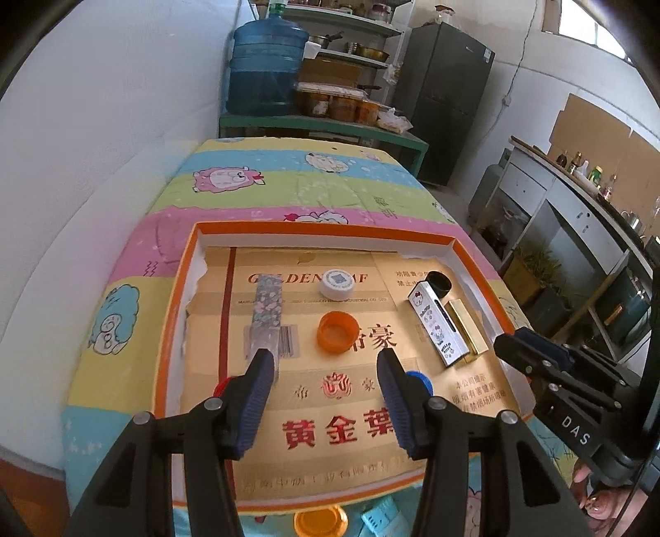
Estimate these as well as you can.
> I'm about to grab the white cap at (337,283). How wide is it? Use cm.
About 2.9 centimetres
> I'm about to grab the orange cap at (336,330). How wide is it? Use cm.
About 3.1 centimetres
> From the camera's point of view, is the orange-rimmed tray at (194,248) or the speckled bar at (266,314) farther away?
The orange-rimmed tray
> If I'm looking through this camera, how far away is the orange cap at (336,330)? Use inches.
About 7.6 inches
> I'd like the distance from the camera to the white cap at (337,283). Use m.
About 0.218 metres
